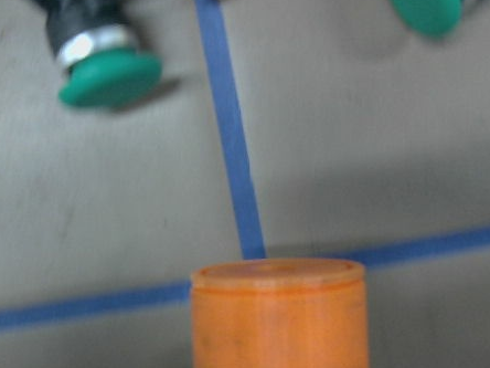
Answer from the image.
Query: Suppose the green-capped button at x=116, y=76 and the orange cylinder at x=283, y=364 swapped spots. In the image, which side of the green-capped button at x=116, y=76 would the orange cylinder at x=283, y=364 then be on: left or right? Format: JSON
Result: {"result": "left"}
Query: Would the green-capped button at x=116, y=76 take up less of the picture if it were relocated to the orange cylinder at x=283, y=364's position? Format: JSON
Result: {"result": "no"}
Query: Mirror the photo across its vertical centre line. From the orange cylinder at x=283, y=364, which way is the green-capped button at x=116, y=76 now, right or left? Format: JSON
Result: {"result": "right"}
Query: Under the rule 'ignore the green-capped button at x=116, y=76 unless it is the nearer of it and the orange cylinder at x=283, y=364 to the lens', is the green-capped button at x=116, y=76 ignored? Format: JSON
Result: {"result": "yes"}
